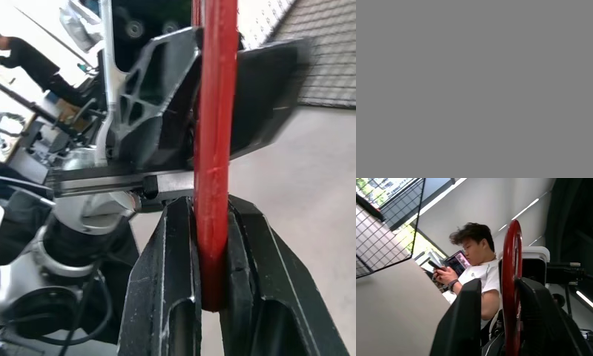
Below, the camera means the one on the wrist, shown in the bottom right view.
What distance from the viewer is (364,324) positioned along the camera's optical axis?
0.688ft

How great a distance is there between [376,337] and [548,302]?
214 mm

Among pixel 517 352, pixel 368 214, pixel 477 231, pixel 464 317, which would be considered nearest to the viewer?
pixel 464 317

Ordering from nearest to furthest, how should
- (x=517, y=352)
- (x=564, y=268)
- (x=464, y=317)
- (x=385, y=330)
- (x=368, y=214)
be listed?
(x=464, y=317) < (x=517, y=352) < (x=564, y=268) < (x=385, y=330) < (x=368, y=214)

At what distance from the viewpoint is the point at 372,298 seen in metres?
0.26

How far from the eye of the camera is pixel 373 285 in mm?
291

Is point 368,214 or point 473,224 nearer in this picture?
point 368,214

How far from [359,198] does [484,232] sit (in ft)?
2.00

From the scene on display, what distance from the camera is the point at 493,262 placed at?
990 mm

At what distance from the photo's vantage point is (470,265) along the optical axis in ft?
3.42

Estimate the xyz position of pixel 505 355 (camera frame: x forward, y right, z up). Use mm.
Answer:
(98, 17, -50)

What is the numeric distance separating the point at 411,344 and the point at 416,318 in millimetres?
76

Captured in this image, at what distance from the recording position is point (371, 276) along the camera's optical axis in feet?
1.00

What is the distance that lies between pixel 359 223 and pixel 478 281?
44.2 cm

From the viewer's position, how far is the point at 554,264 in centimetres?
15.9

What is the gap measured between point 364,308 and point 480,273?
76.3 centimetres

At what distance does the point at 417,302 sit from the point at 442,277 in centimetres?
55.0

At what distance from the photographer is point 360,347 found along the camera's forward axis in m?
0.18

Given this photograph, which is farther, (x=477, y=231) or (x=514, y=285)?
(x=477, y=231)

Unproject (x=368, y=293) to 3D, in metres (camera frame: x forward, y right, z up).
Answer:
(0.261, -0.152, -0.039)

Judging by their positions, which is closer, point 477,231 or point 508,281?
point 508,281

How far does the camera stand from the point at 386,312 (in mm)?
264

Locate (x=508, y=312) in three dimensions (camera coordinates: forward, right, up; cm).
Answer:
(8.5, 1.6, -2.2)
